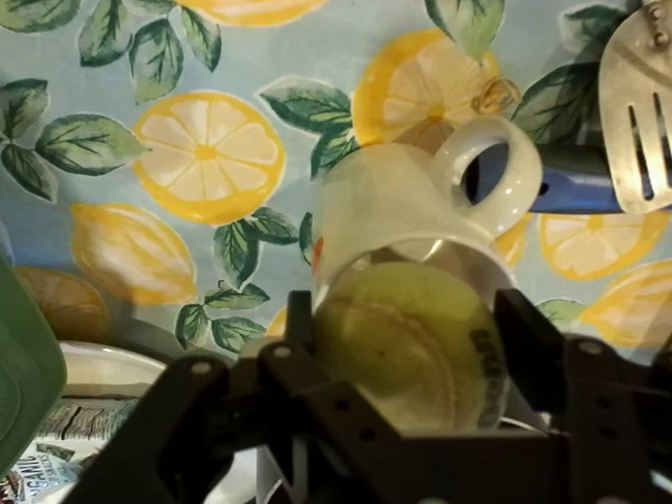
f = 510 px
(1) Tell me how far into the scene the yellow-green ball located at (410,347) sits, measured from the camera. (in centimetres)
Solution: 13 cm
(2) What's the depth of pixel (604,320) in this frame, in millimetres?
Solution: 340 mm
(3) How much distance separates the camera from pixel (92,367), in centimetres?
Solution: 32 cm
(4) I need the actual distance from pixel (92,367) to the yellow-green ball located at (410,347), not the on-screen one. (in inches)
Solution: 10 in
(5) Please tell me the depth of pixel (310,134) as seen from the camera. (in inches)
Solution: 10 in
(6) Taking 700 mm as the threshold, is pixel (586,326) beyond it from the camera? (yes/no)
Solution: No
